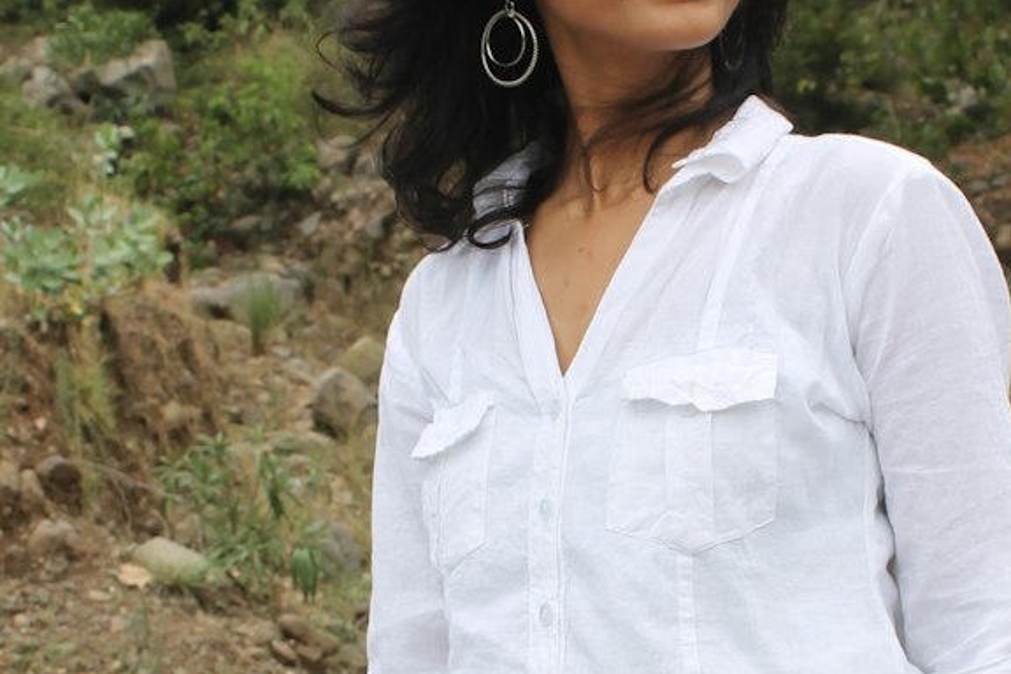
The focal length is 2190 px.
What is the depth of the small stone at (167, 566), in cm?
480.5
